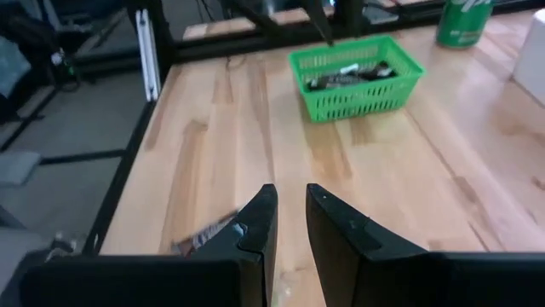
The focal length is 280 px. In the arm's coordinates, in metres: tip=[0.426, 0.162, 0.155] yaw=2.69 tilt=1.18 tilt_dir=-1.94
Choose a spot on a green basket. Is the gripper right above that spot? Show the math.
Green basket: at (377, 96)
Where the gripper would land: below the picture
Gap right in the picture ≈ 0.102 m
Gap up in the picture ≈ 0.233 m
Picture right, in the arm's axes = (cos(yaw), sin(yaw)) = (cos(2.69), sin(2.69)) = (-0.900, 0.436)
Picture up, in the arm's axes = (-sin(yaw), cos(yaw)) = (-0.436, -0.900)
Move = gap right × picture right + gap up × picture up = 0.102 × (-0.900, 0.436) + 0.233 × (-0.436, -0.900) = (-0.193, -0.165) m
Target = tip + move = (0.426, 0.162) + (-0.193, -0.165) = (0.233, -0.003) m
Length of the move = √((-0.193)² + (-0.165)²) = 0.254 m
Lined up (within 0.02 m)? 0.254 ≥ 0.02, so no
